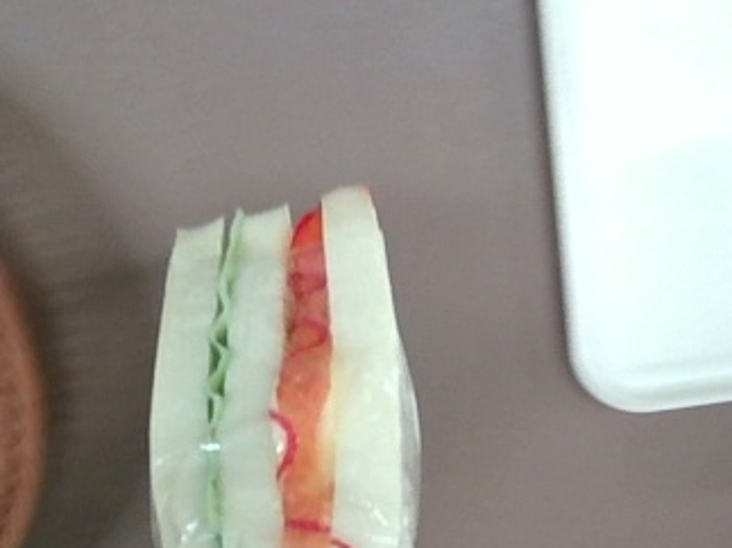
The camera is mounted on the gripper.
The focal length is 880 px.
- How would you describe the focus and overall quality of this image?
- The image is somewhat soft and grainy, with little fine detail.
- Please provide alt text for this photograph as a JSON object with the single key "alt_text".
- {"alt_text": "A wrapped sandwich with white bread and red and green layers on a grey-brown surface, beside a white object with a rounded corner."}
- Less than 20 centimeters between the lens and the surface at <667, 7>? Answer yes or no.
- no
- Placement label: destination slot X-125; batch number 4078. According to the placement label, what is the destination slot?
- Slot X-125
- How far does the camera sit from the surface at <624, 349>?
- roughly 39.0 centimeters
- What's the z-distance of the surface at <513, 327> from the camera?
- roughly 39.4 centimeters
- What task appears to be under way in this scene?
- The camera appears to be positioned over a wrapped item of food, possibly in order to pick it up, although no grasp is visible.
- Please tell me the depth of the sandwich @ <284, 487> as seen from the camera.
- roughly 15.8 centimeters
